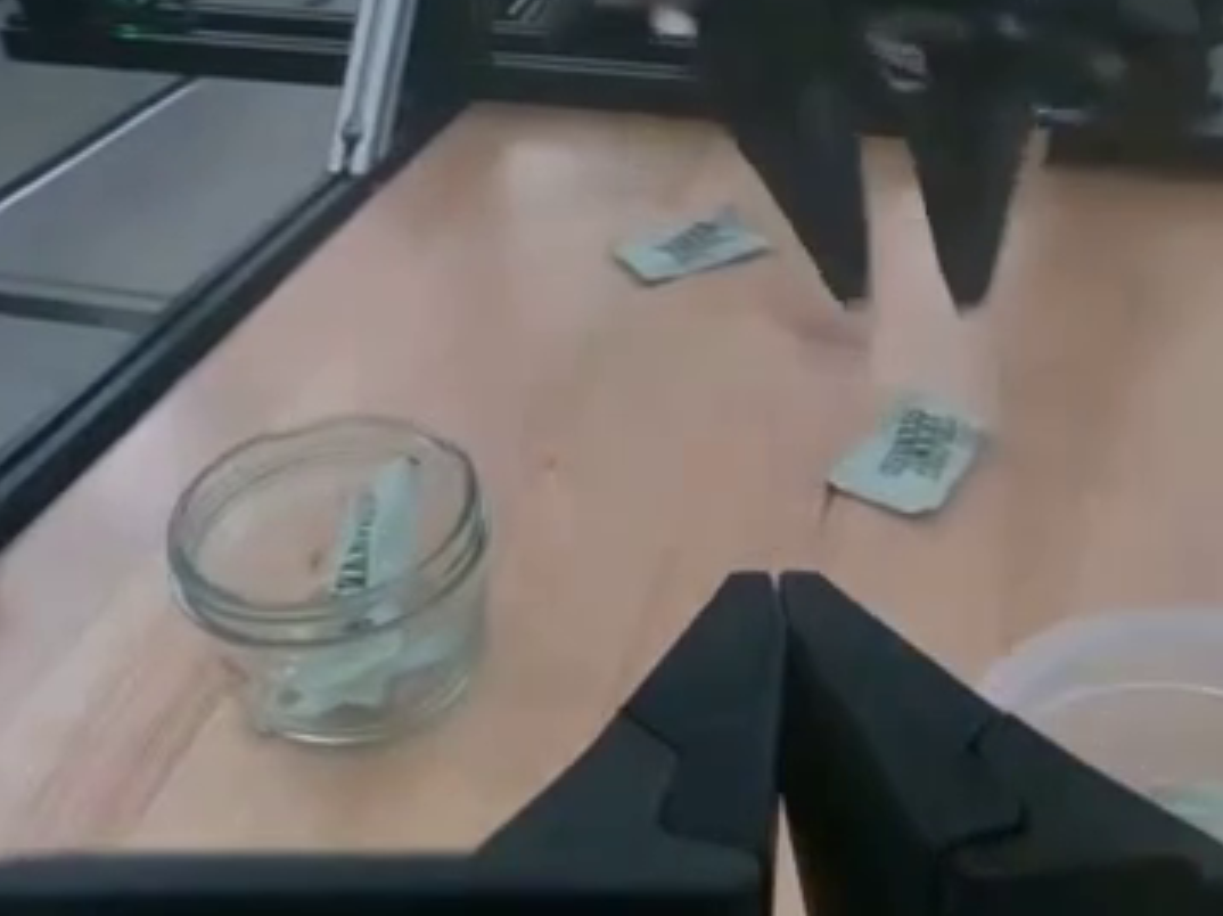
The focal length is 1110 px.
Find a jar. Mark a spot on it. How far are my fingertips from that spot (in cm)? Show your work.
Where the fingertips would meet: at (789, 645), depth ≈ 10.9 cm
Jar: at (329, 517), depth ≈ 27.9 cm
Forward = object depth - fingertip depth = 27.9 - 10.9 = 17.0 cm
Right of the fingertips ≈ -10.0 cm
Down from the fingertips ≈ -0.3 cm
Total distance = sqrt(forward^2 + right^2 + down^2) = sqrt(17.0^2 + (-10.0)^2 + (-0.3)^2) = 19.7 cm
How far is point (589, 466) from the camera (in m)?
0.345
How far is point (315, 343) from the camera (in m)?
0.402
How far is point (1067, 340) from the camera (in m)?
0.403
